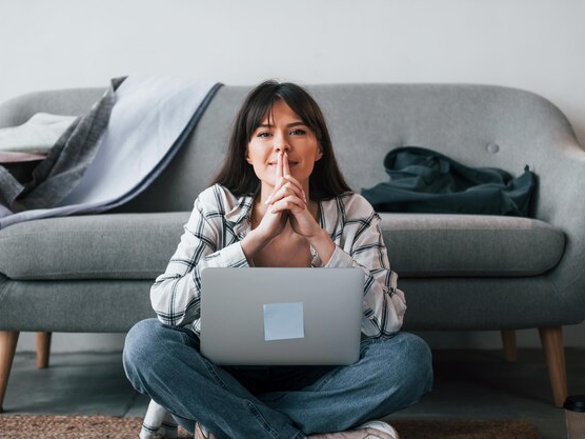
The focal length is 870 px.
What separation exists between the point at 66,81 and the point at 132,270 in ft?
3.60

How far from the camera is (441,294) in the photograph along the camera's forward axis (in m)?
2.18

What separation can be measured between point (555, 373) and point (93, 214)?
1.33m

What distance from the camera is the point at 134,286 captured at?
2.18m

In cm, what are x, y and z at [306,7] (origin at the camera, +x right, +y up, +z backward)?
(5, 73, -298)

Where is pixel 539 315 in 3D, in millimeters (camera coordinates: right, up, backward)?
(623, -242, -2199)

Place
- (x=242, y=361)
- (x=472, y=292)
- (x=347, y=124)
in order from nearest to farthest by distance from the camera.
(x=242, y=361) → (x=472, y=292) → (x=347, y=124)

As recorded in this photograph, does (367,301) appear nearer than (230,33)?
Yes

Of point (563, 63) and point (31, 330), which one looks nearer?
point (31, 330)

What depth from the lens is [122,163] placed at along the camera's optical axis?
2.61 m

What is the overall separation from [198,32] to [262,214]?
1.37 meters

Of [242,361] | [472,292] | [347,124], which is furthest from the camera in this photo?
[347,124]

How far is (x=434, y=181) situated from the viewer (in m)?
2.56

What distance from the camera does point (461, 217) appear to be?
2.23m

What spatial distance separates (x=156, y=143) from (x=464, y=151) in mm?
961

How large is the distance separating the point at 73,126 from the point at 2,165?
261 mm

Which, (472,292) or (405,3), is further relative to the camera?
(405,3)

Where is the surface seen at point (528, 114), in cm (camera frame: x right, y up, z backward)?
(74, 33, -274)

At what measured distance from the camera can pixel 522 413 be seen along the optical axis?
7.04 feet

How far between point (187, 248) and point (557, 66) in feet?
5.90

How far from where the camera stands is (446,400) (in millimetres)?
2277

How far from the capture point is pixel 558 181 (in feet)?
8.01

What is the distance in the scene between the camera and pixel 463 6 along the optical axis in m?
2.97
